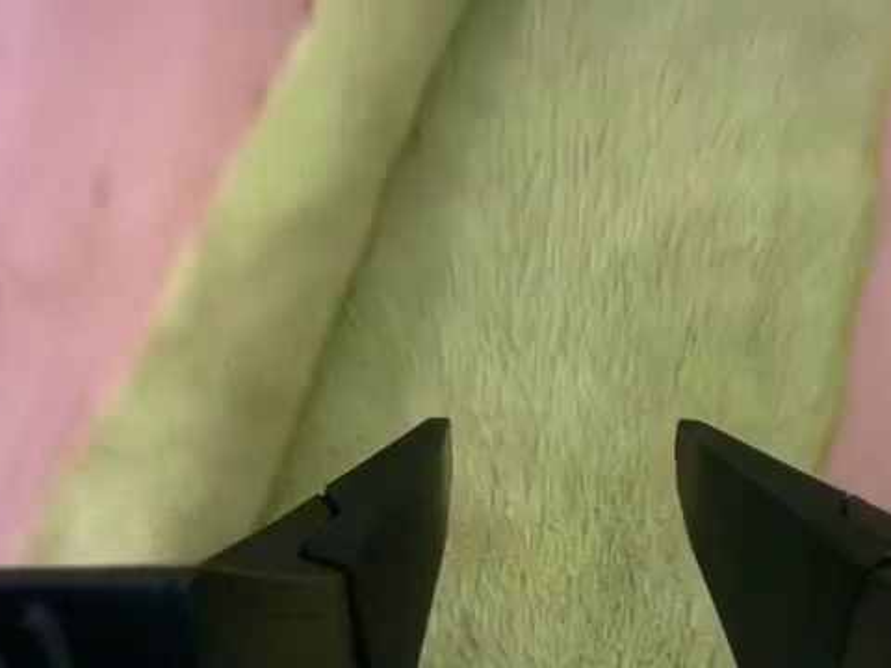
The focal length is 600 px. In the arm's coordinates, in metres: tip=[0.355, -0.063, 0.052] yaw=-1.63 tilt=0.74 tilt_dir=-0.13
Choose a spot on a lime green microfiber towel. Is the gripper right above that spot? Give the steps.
Lime green microfiber towel: at (535, 244)
Going straight down, the gripper lands at: (540, 481)
Offset right in the picture ≈ -0.001 m
Offset up in the picture ≈ 0.065 m
Picture right, in the arm's axes = (cos(yaw), sin(yaw)) = (cos(-1.63), sin(-1.63)) = (-0.059, -0.998)
Picture up, in the arm's axes = (-sin(yaw), cos(yaw)) = (0.998, -0.059)
Move = offset right × picture right + offset up × picture up = -0.001 × (-0.059, -0.998) + 0.065 × (0.998, -0.059) = (0.065, -0.003) m
Goal = tip + move = (0.355, -0.063) + (0.065, -0.003) = (0.420, -0.066) m
Length of the move = √(0.065² + (-0.003)²) = 0.065 m
Lined up (within 0.02 m)? 0.065 ≥ 0.02, so no
